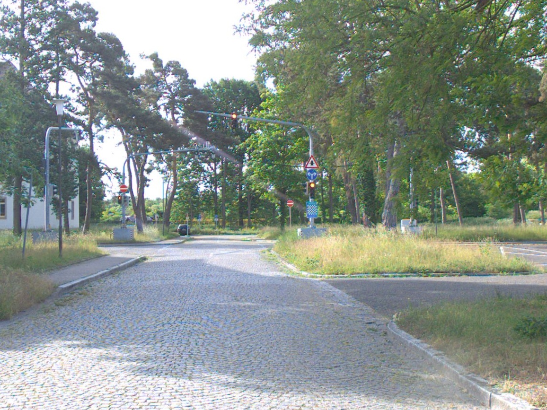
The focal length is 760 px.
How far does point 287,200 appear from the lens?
6751cm

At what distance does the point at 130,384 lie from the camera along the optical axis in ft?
23.8

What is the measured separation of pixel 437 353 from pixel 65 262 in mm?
18957

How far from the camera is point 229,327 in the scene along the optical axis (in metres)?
11.3

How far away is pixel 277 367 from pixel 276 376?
46 cm

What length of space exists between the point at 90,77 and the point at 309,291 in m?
44.5

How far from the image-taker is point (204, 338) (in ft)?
32.9

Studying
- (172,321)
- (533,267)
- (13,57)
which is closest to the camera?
(172,321)

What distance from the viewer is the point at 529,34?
9009 millimetres

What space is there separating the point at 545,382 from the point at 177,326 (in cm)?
581

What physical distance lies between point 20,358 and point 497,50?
781 centimetres

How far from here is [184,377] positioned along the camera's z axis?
7.51m

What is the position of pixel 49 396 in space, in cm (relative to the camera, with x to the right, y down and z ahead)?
(-204, 166, 685)

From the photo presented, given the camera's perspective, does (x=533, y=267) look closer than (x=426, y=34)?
No

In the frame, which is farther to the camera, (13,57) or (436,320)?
(13,57)

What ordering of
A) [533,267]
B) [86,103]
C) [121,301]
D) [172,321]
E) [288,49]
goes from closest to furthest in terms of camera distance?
[172,321] < [288,49] < [121,301] < [533,267] < [86,103]

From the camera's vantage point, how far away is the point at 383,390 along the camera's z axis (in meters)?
7.14

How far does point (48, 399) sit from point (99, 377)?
0.98 metres

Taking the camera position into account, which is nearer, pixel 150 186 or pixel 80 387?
pixel 80 387

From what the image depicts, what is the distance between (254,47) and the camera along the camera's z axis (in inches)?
491

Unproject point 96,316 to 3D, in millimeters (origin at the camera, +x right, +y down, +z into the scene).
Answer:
(-2983, 1792, 12712)

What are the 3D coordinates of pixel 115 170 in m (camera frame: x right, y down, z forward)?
(-12.85, -2.71, 61.61)

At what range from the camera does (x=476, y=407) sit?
6.84m
